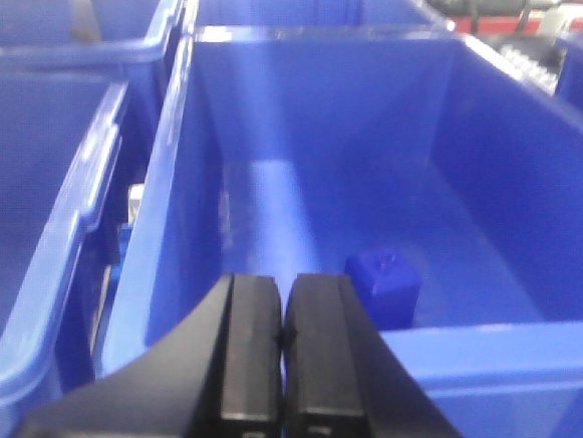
Of the spot at (191, 301) and the spot at (439, 306), the one farther from the camera is the spot at (439, 306).
The distance between the lens and the spot at (253, 316) is one hundred six millimetres.
The distance between the lens and the spot at (301, 348) is ninety-one millimetres.
The estimated distance from the spot at (301, 348) to the spot at (253, 316) is eighteen millimetres.
The spot at (223, 403) appears at a camera distance of eighty-one millimetres.
Looking through the camera, the spot at (161, 149) is about three hundred fifty-six millimetres away.
